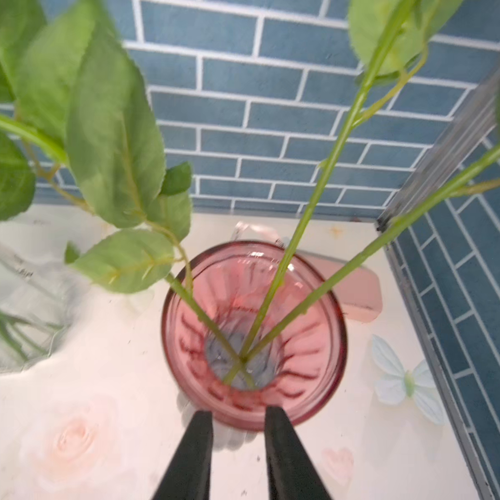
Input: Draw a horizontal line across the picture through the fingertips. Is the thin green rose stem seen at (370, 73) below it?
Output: No.
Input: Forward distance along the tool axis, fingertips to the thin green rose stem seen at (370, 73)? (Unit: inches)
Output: Roughly 3.4 inches.
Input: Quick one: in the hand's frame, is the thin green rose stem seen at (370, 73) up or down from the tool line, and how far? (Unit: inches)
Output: 4.0 inches up.
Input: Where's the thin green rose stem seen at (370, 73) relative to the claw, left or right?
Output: Right.
